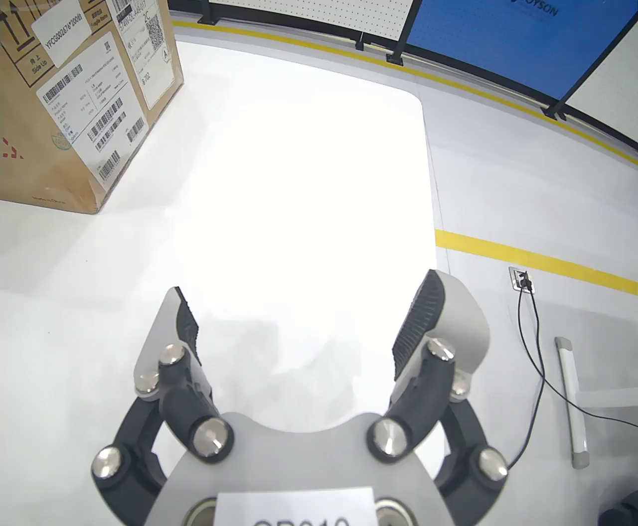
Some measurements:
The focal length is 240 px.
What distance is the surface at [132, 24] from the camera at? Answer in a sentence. It's roughly 20.3cm from the lens.
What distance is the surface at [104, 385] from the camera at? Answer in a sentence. It's roughly 16.4cm from the lens.
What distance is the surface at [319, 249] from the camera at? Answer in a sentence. It's roughly 23.4cm from the lens.
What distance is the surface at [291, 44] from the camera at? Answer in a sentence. It's roughly 172.6cm from the lens.
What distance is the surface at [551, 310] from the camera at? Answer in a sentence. It's roughly 101.0cm from the lens.
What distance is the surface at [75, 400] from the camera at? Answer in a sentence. It's roughly 15.7cm from the lens.
